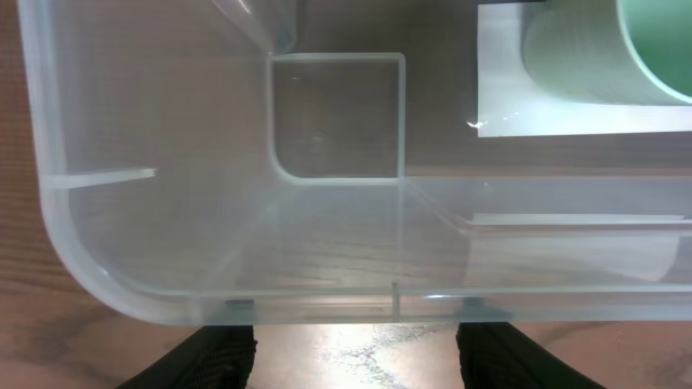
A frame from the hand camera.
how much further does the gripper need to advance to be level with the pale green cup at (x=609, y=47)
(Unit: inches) About 2.1 inches, forward only.
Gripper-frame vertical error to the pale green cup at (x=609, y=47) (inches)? Looks like 2.6 inches up.
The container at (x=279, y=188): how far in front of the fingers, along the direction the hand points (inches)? Roughly 4.3 inches.
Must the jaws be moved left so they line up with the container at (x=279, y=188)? yes
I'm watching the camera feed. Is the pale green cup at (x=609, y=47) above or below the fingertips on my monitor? The pale green cup at (x=609, y=47) appears above the fingertips in the frame.
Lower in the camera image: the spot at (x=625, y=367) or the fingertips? In the camera image, the spot at (x=625, y=367) appears lower than the fingertips.
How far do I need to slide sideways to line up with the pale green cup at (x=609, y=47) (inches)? My estimate is 3.4 inches right.
